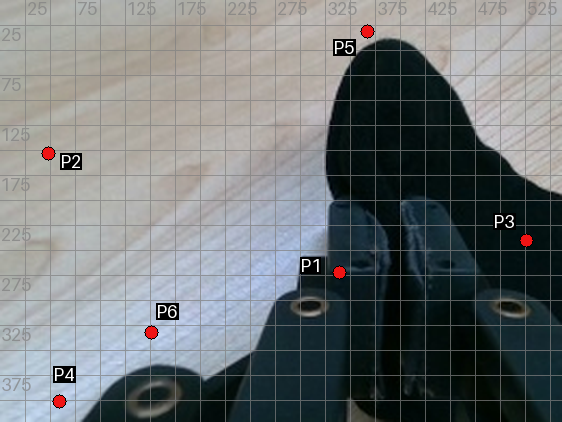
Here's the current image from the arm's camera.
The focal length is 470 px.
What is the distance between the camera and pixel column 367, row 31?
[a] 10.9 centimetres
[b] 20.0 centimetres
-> b
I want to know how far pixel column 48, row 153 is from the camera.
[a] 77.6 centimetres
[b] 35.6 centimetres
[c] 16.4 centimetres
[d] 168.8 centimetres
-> c
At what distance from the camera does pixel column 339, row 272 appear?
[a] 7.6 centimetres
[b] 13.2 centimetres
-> a
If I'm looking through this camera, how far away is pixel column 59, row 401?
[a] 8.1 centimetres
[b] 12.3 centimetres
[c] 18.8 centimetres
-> b
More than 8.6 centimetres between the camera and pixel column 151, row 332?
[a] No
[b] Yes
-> b
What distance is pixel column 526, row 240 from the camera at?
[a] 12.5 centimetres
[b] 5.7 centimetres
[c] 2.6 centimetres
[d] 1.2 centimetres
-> a
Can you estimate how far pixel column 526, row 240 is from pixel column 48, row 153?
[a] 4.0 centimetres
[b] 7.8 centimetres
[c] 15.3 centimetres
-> c
